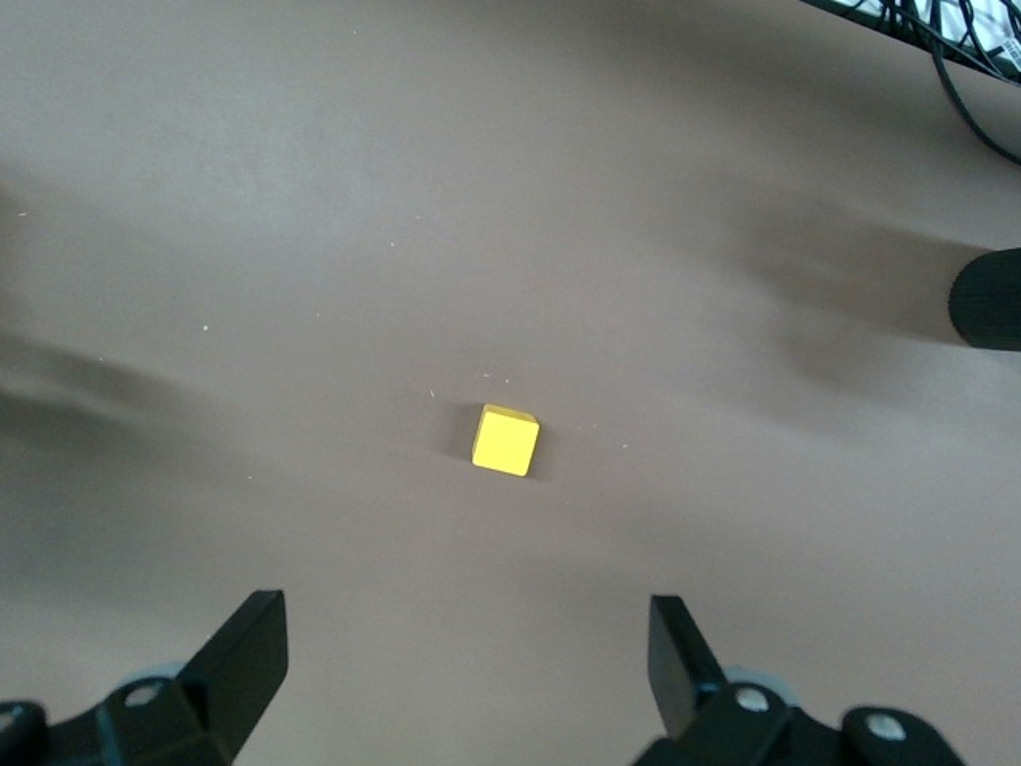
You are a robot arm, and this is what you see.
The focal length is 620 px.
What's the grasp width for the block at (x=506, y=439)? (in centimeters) 5
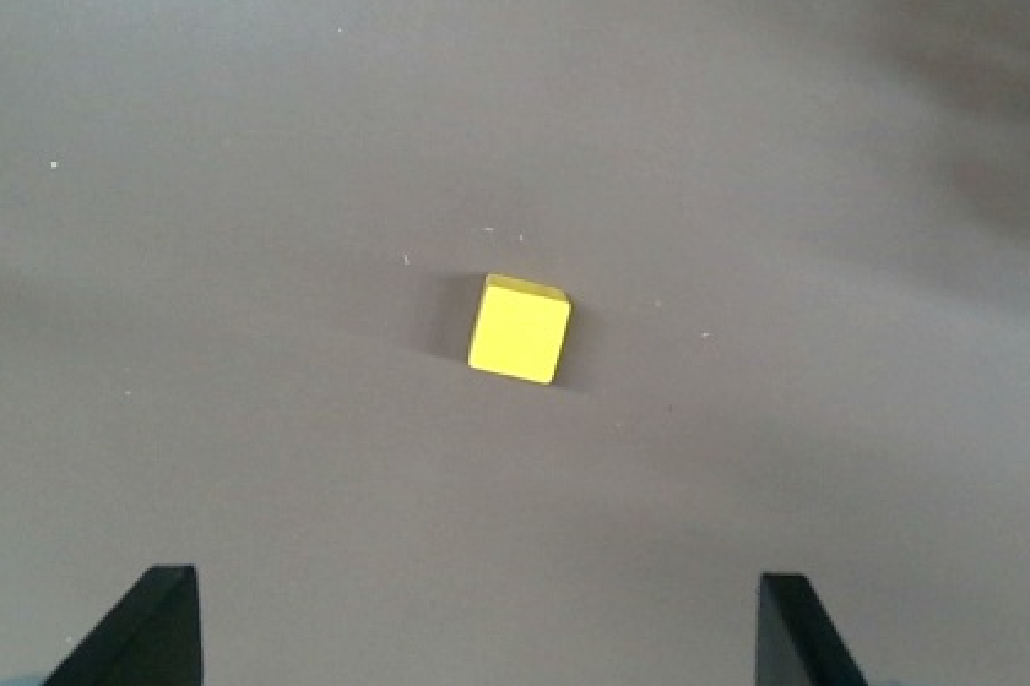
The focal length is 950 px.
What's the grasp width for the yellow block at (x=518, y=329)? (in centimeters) 5
